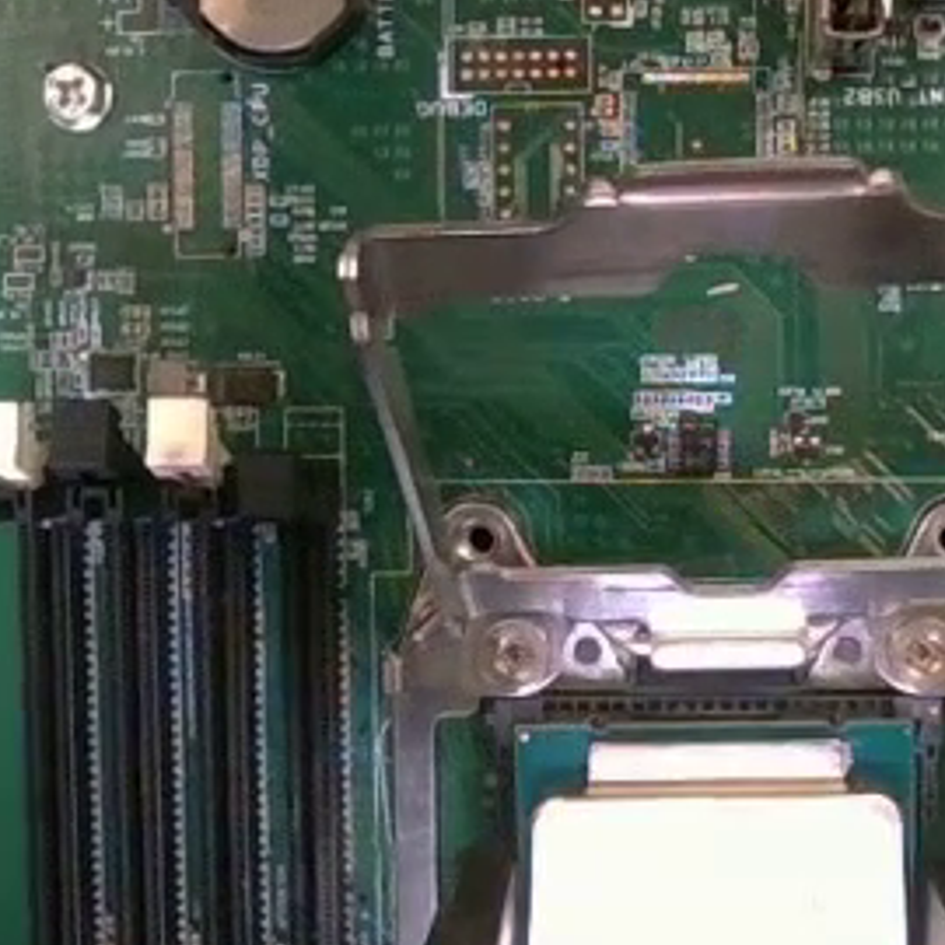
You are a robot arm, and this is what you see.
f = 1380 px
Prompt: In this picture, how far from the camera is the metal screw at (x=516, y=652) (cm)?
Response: approx. 15.6 centimetres

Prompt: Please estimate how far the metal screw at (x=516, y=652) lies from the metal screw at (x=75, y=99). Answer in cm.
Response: approx. 8.2 centimetres

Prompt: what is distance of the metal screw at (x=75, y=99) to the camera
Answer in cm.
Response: approx. 16.0 centimetres

